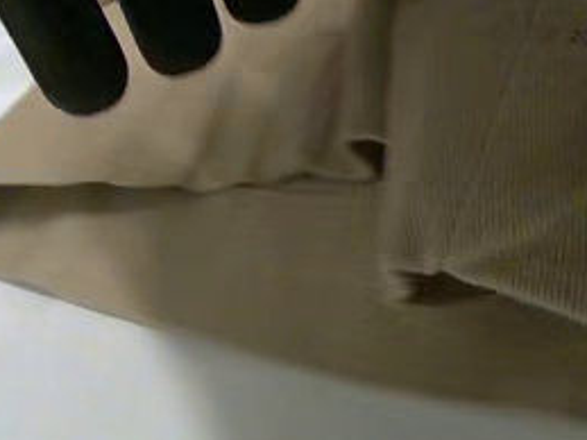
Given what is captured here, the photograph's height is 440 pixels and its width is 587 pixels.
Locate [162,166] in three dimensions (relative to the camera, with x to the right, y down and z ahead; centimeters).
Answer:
(-2.7, -1.1, 18.9)

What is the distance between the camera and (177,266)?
18.1 centimetres

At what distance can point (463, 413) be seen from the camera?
0.454 feet

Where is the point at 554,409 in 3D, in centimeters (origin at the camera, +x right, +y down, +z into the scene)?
(3.9, 2.8, 13.2)

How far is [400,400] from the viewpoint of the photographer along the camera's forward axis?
144 mm

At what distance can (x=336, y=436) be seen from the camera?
145 millimetres

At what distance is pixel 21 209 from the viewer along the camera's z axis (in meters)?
0.215

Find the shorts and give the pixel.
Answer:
(488, 191)

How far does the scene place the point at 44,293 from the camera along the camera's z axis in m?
0.199

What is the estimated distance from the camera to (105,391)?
0.172m

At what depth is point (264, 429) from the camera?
0.152 metres
